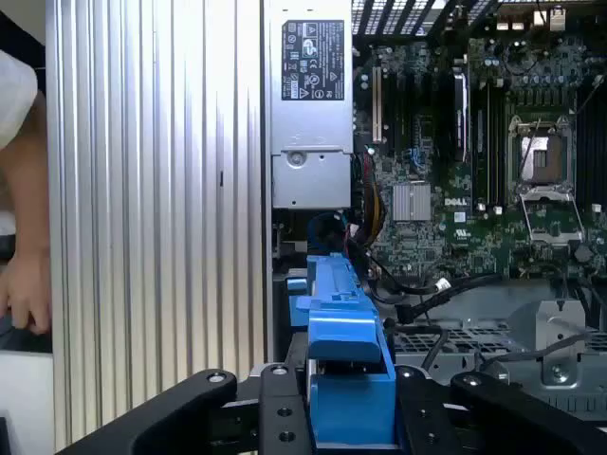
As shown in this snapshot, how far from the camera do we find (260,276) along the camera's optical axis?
1.536 ft

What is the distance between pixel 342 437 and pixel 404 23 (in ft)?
1.374

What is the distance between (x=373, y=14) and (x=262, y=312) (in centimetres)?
35.7

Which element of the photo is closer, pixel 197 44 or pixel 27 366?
pixel 197 44

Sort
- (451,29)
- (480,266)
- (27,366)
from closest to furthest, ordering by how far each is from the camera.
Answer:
1. (451,29)
2. (480,266)
3. (27,366)

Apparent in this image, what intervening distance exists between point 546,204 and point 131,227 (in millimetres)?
505

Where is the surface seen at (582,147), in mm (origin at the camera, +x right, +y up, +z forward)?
(328, 99, 436)

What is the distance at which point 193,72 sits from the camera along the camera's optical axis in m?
0.462

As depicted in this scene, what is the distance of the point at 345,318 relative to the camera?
0.368 feet

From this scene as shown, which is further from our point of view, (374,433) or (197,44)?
(197,44)

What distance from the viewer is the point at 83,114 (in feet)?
1.517

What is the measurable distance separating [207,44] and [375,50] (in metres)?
0.206

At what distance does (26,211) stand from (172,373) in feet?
1.023

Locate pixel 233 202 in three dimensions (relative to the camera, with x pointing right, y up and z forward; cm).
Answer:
(-8.7, 3.6, 46.6)

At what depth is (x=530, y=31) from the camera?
42.1cm

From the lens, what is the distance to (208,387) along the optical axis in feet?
0.332

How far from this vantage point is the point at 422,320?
456mm

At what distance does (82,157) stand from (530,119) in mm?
544

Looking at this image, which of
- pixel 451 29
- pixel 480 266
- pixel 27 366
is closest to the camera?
pixel 451 29

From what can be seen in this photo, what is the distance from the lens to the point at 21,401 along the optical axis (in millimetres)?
606

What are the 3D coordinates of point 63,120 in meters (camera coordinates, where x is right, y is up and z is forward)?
(-0.302, 0.139, 0.465)

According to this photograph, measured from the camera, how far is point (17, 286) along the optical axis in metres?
0.547

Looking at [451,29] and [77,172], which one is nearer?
[451,29]
